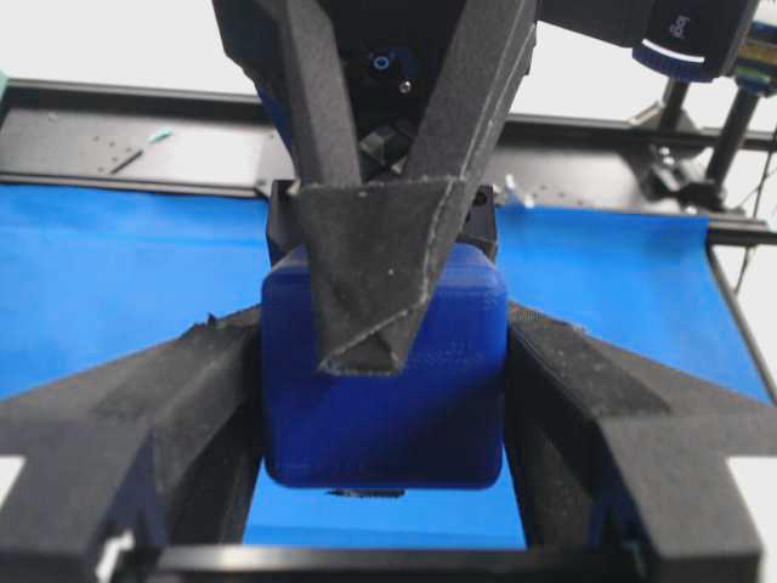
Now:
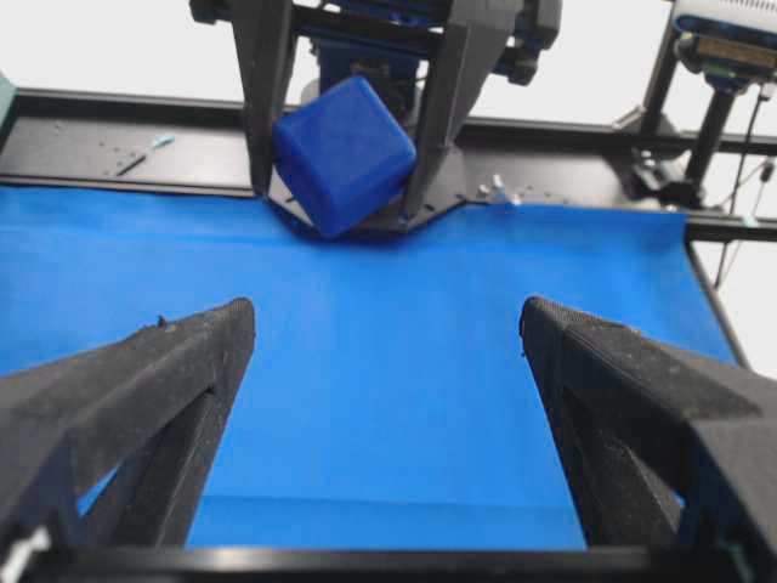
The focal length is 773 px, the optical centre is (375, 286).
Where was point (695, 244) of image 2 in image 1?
[715, 249]
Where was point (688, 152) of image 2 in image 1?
[709, 150]
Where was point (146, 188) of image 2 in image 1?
[143, 187]
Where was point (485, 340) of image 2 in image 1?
hidden
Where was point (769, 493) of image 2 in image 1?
on the gripper
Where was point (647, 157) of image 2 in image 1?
[666, 155]
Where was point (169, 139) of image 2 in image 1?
[167, 133]
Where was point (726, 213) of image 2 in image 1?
[749, 215]
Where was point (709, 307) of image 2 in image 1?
[729, 314]
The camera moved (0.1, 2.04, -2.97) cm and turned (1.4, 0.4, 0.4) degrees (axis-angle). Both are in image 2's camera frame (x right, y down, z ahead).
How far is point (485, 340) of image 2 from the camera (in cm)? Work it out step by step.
Same point in image 1: hidden, so can't triangulate
Estimated depth ≈ 61.0 cm
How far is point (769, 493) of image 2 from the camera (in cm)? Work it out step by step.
Same point in image 1: it moves with the camera, so can't triangulate
Estimated depth ≈ 8.2 cm
